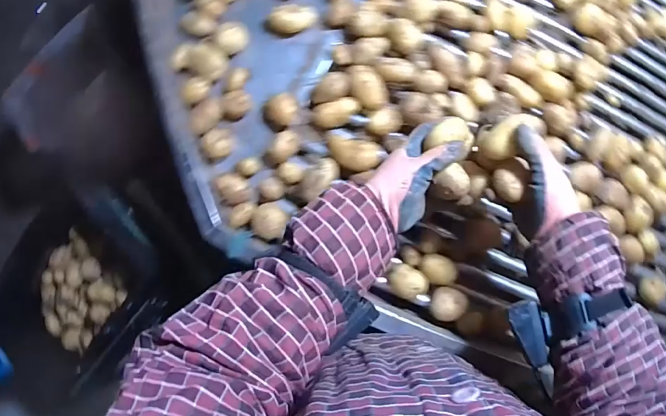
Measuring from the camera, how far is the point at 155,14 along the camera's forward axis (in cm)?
56.8

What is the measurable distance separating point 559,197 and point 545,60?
266 mm

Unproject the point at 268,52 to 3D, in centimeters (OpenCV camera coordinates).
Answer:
(-9.5, -21.8, 57.8)

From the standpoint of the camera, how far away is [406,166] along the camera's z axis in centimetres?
41.8

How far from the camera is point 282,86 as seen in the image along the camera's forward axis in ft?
1.906

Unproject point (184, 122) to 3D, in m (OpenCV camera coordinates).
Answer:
(-0.206, -0.111, 0.559)

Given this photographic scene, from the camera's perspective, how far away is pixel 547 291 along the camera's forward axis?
37.3 centimetres

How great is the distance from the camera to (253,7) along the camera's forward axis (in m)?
0.613

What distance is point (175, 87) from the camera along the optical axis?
562mm

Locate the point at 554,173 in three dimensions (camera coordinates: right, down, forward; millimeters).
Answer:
(213, -26, 377)

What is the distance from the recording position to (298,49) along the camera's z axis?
0.579 m

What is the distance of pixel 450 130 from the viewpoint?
43.3cm

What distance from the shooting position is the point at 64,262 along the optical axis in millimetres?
792
